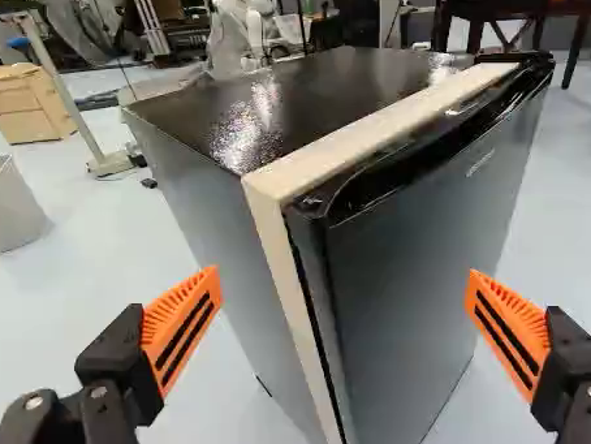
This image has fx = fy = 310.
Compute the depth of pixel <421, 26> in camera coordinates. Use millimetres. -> 2771 millimetres
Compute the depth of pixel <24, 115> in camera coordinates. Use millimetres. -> 2975 millimetres
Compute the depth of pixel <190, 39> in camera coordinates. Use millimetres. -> 5463 millimetres
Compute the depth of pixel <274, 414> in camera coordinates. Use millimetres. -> 881 millimetres
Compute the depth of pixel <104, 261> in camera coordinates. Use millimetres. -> 1590 millimetres
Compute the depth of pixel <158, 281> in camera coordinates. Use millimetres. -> 1403 millimetres
